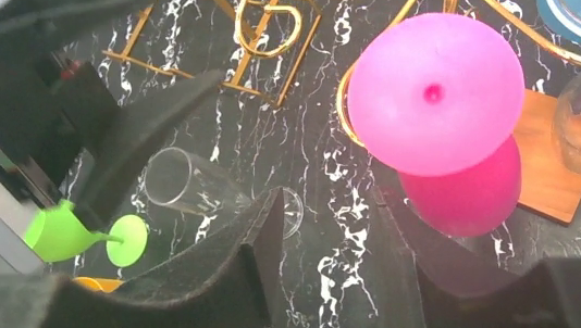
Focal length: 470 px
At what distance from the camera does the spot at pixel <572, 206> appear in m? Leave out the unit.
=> 0.442
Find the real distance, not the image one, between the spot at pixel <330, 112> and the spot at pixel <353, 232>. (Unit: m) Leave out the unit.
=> 0.161
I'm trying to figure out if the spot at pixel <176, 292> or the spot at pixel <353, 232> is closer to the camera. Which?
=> spot at pixel <176, 292>
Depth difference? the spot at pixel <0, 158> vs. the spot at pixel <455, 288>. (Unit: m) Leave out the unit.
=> 0.163
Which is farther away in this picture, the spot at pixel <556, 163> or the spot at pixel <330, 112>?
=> spot at pixel <330, 112>
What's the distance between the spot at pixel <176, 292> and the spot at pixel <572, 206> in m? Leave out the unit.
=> 0.475
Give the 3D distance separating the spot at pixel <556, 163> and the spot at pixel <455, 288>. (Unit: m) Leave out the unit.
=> 0.461
